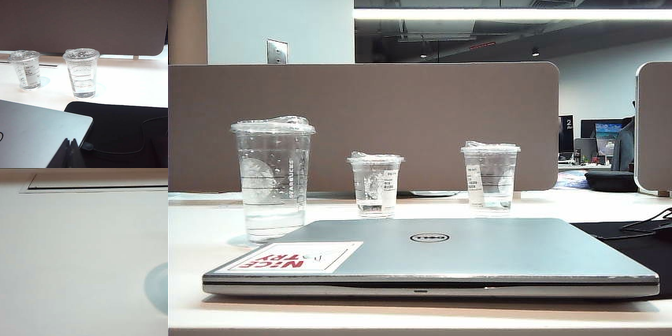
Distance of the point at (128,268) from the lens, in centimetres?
approximately 36 cm

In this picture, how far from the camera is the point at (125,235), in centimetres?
approximately 43 cm

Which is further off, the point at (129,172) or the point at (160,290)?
the point at (129,172)

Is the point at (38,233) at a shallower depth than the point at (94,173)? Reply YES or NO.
YES

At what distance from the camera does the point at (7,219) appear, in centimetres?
approximately 50 cm

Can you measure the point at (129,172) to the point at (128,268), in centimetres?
approximately 37 cm

